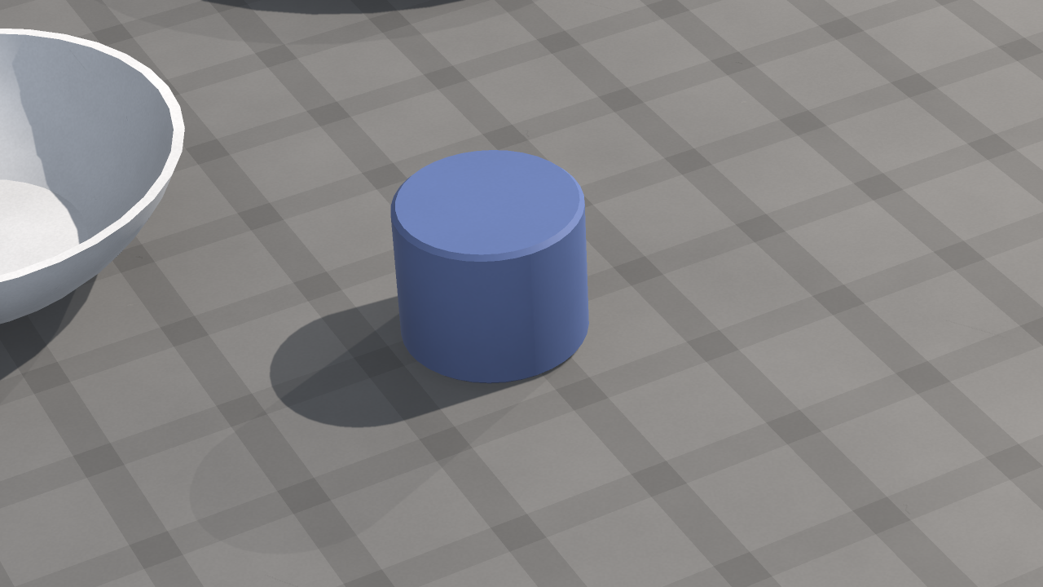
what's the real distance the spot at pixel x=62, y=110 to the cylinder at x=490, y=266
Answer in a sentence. A straight line from the spot at pixel x=62, y=110 to the cylinder at x=490, y=266 would be 6.5 in long.
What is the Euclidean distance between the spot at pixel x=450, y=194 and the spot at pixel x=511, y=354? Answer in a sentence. The Euclidean distance from the spot at pixel x=450, y=194 to the spot at pixel x=511, y=354 measures 1.7 in.
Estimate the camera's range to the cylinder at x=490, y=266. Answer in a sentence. The camera is separated from the cylinder at x=490, y=266 by 25.9 in.
